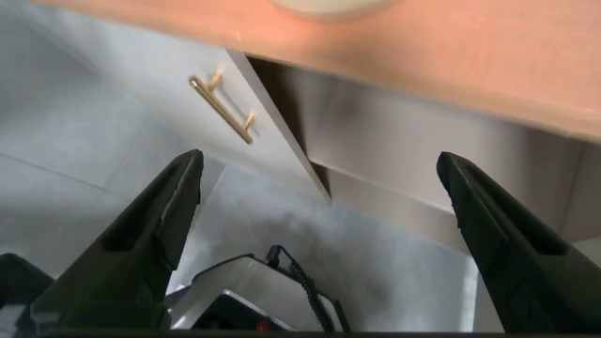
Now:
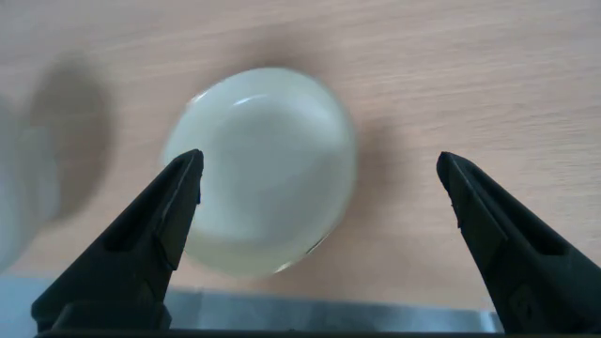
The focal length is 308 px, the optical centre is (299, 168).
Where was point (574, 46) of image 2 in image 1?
out of view
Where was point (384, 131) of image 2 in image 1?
out of view
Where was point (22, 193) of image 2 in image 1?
out of view
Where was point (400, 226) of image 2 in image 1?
[452, 35]
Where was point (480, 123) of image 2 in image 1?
out of view
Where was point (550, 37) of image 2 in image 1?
out of view
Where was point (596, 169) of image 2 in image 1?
out of view
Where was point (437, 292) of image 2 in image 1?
[466, 83]
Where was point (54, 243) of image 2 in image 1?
out of view
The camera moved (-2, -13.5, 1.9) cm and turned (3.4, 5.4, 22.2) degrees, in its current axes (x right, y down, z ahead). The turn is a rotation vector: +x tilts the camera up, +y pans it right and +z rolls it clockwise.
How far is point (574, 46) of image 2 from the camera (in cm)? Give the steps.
Match in image 1: out of view, so can't triangulate
Estimated depth ≈ 20.0 cm
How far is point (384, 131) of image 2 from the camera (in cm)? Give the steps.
Match in image 1: out of view, so can't triangulate
Estimated depth ≈ 21.3 cm
